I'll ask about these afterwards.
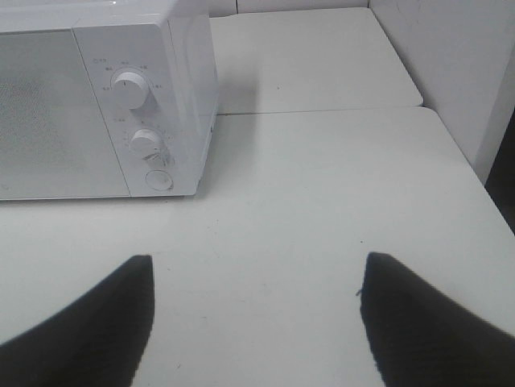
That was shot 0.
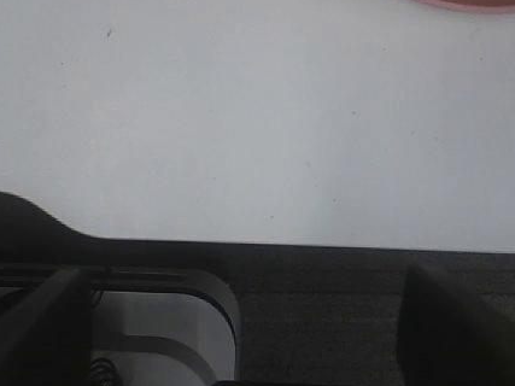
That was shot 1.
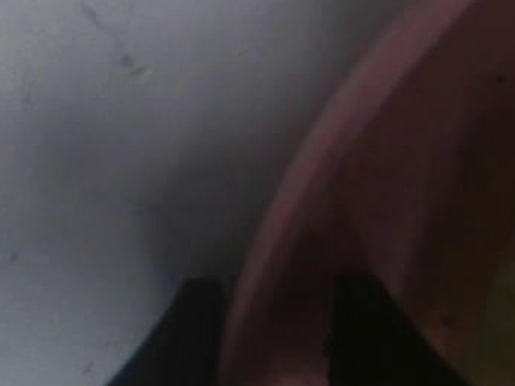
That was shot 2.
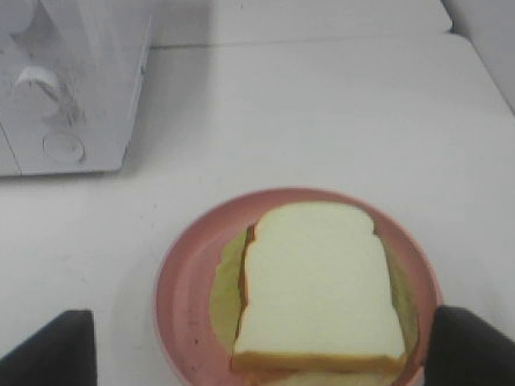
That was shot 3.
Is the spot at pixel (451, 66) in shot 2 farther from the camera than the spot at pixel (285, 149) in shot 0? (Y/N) N
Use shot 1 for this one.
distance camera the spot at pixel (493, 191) 317 mm
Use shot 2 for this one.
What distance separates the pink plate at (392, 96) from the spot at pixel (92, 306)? 59 mm
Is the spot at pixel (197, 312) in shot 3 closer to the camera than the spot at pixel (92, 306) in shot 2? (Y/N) N
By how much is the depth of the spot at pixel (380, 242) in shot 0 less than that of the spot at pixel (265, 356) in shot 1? 772 mm
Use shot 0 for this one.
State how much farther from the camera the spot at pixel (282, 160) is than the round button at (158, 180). 94 mm
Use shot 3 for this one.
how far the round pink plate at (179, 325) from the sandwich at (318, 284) 111 mm
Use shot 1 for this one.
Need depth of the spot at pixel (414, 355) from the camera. 115 mm
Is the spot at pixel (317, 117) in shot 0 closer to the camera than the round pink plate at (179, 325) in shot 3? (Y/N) N
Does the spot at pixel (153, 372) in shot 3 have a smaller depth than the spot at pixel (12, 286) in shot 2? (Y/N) N
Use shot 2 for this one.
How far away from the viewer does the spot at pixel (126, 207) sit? 116 mm
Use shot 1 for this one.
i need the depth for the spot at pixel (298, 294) 1251 mm
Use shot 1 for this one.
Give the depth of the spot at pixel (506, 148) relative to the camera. 315 mm
